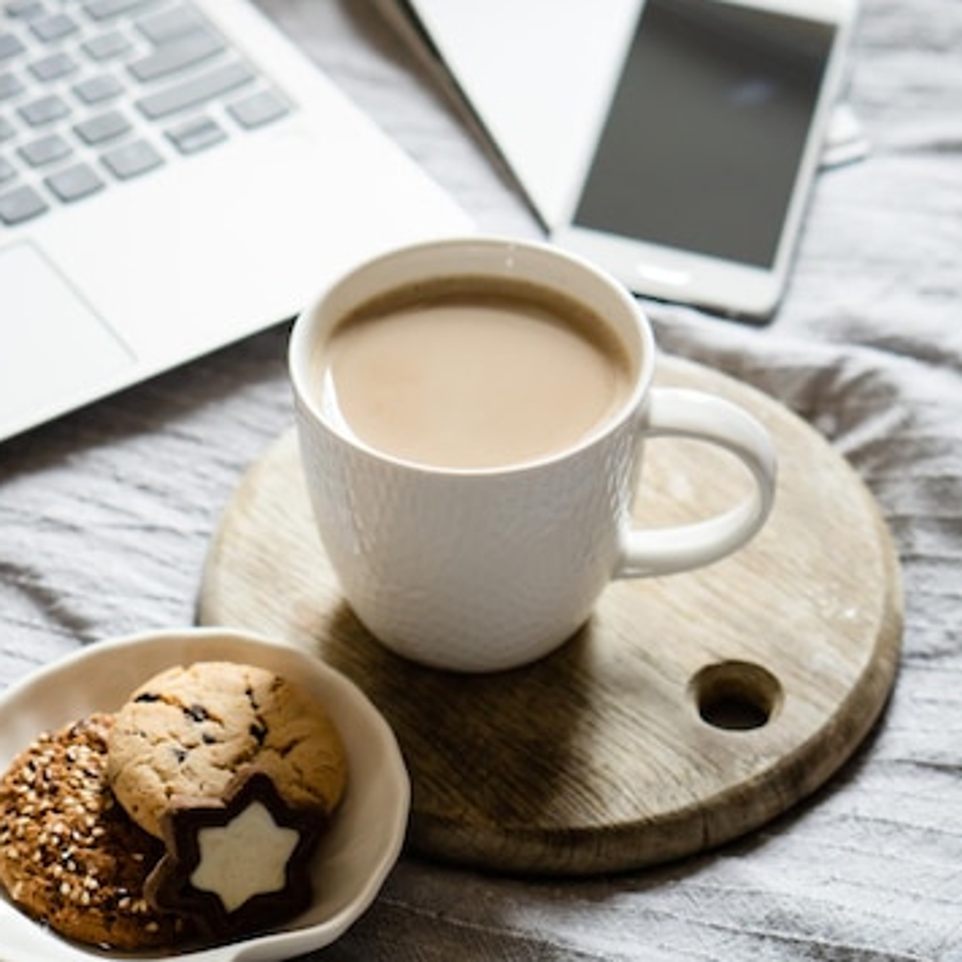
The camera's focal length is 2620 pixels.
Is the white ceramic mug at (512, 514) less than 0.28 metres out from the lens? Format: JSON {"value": false}
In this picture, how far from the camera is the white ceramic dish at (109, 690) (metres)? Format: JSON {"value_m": 0.700}
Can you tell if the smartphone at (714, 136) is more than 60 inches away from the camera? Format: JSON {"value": false}
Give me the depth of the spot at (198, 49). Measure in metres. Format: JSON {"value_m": 0.875}
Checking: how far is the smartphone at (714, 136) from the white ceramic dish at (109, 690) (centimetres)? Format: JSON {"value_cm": 28.6}
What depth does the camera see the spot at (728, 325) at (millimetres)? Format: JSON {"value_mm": 807}
